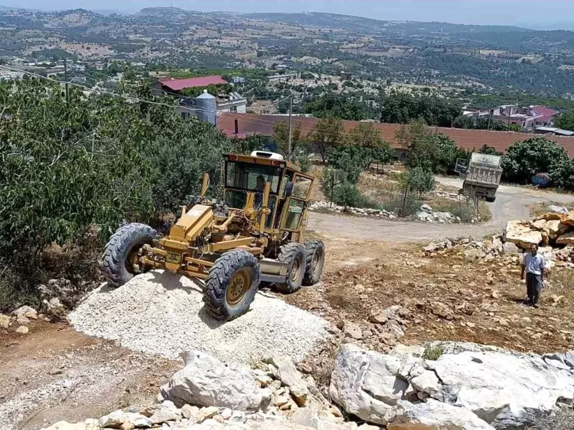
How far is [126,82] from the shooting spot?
21.6 metres

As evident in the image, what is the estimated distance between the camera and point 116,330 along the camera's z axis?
7693mm

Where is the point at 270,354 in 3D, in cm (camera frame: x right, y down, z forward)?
(-21, 177, 732)

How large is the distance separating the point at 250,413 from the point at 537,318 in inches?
236

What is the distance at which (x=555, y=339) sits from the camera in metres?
8.68

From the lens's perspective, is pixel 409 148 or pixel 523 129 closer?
pixel 409 148

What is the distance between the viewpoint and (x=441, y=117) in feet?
240

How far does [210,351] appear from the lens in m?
7.23

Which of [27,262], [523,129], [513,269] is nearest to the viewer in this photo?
[27,262]

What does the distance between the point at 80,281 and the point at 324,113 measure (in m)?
51.6

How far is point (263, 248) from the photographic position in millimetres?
9305

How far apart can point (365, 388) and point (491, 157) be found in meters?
29.7

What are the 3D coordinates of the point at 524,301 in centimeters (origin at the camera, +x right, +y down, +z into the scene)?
(427, 156, 1055)

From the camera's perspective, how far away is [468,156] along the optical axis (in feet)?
140

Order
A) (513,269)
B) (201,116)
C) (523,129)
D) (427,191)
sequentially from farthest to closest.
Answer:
(523,129)
(201,116)
(427,191)
(513,269)

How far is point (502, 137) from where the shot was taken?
51.7m

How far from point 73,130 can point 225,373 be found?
6.60 meters

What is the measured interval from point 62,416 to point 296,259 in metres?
4.99

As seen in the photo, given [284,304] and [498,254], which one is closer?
[284,304]

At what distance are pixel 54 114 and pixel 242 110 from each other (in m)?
61.7

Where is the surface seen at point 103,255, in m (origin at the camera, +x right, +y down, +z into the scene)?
(-2.70, 0.60, 8.44)

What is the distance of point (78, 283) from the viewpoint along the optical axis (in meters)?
9.42

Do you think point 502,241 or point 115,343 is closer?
point 115,343
